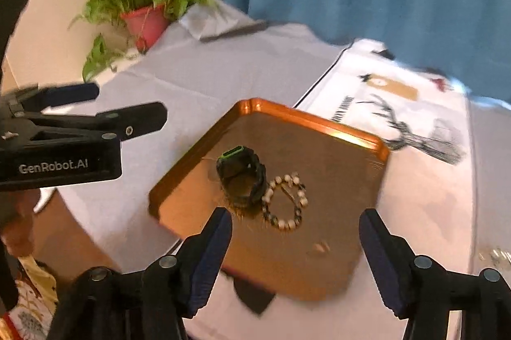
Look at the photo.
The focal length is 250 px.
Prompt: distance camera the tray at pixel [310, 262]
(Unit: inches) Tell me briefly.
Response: The distance between the lens and the tray at pixel [310, 262] is 9.5 in.

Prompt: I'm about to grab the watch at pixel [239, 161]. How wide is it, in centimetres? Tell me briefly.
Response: The watch at pixel [239, 161] measures 5.8 cm across.

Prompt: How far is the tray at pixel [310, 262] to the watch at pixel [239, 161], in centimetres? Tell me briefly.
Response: From the tray at pixel [310, 262] to the watch at pixel [239, 161] it is 14.6 cm.

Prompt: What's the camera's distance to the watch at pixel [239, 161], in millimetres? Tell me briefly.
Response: The camera sees the watch at pixel [239, 161] at a depth of 303 mm.

